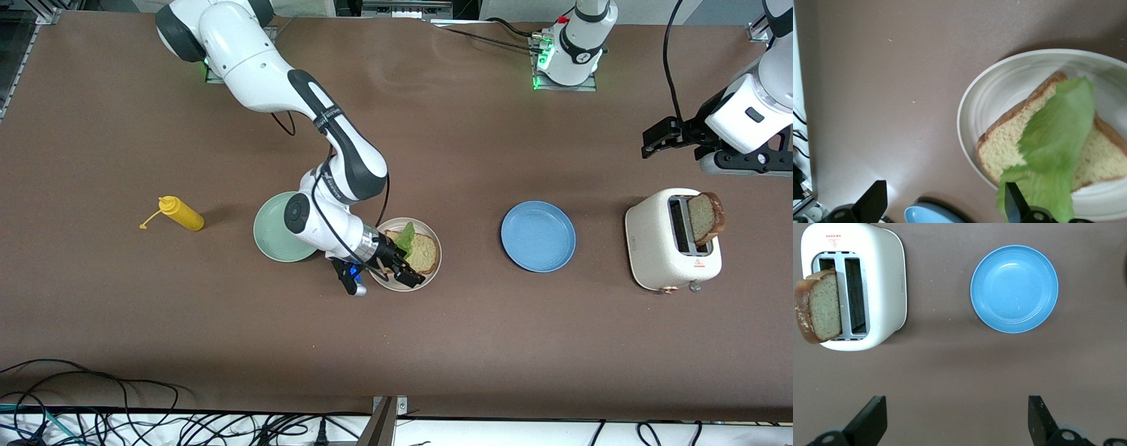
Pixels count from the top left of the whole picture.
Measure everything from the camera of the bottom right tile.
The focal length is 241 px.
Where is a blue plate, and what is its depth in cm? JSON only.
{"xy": [1014, 288], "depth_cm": 55.3}
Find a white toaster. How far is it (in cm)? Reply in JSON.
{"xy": [884, 275], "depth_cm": 41.5}
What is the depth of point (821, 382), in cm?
59.4
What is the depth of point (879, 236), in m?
0.415
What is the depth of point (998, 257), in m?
0.533
